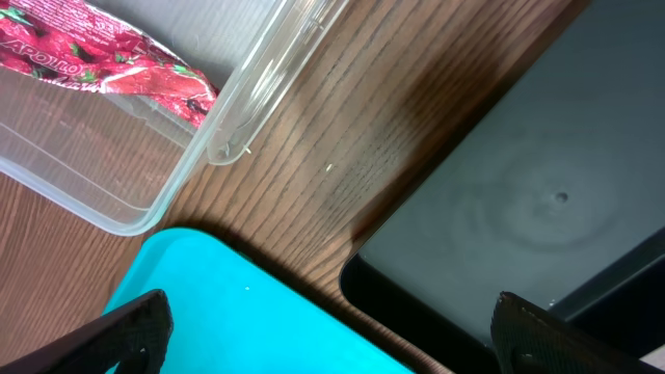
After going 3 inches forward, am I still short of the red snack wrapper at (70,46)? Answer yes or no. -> yes
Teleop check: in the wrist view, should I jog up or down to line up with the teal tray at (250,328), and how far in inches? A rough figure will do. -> down 7 inches
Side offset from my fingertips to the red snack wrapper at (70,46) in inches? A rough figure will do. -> left 6 inches
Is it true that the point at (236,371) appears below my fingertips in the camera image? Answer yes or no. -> yes
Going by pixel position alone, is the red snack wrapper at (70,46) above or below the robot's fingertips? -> above
